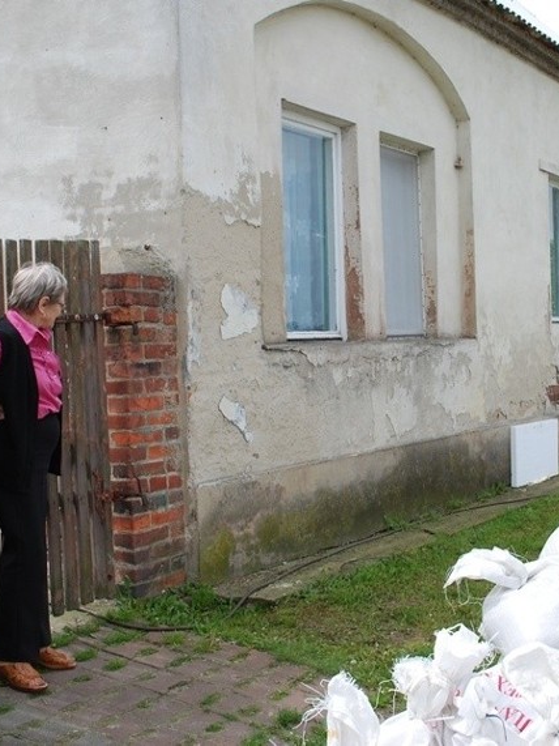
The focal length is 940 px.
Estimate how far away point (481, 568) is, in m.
3.523
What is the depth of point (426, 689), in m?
2.594
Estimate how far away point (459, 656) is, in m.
2.645
